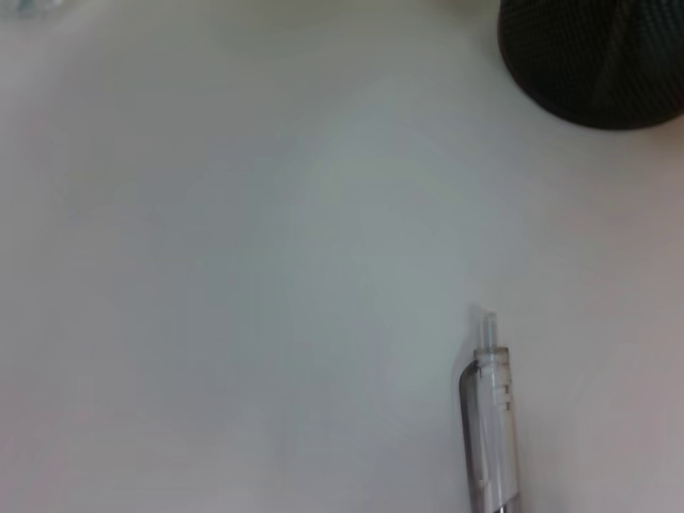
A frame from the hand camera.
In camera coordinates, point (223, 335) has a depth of 220 mm.
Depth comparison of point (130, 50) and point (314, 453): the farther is point (130, 50).
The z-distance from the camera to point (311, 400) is 211 mm.
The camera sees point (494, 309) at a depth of 211 mm.
